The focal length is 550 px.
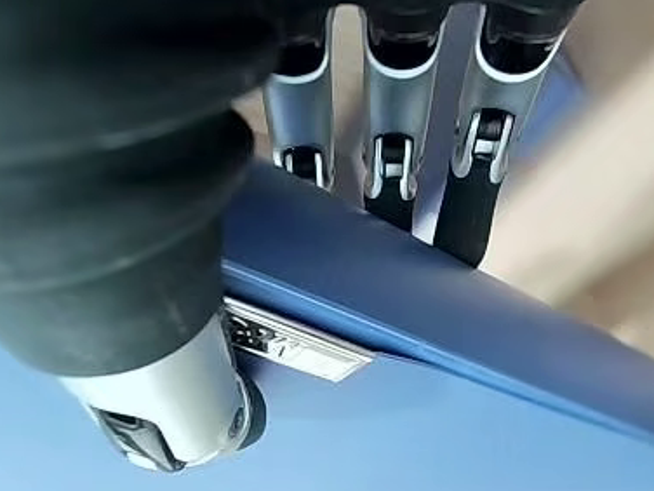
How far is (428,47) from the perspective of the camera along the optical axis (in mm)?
119

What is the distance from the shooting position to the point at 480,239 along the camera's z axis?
0.492ft

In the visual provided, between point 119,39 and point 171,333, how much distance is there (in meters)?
0.038

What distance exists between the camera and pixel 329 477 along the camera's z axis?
0.133m

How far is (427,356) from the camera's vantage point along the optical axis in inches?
3.93

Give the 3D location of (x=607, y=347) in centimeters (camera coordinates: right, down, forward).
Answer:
(7.7, 2.9, 15.7)

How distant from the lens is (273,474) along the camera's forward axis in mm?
129

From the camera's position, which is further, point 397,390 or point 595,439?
point 595,439

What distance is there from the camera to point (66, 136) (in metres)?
0.072

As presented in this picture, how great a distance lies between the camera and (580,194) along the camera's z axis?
418mm

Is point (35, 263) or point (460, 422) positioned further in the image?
point (460, 422)

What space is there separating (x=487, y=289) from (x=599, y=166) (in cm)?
32.3

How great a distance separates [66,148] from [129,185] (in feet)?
0.035

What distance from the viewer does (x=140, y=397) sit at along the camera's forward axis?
0.072 meters

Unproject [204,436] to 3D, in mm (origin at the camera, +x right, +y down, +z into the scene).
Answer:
(-20, 31, 87)

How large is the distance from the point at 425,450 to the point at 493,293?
0.130ft

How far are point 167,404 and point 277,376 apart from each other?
0.028 m

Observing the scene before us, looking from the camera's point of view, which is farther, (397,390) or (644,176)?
(644,176)

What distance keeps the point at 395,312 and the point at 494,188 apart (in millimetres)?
63

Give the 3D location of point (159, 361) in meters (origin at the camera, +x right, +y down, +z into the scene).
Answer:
(-0.022, 0.015, 0.069)

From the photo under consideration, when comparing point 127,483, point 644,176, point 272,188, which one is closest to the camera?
point 272,188

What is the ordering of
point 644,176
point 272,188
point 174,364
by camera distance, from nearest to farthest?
point 174,364
point 272,188
point 644,176

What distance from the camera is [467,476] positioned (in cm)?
14.1
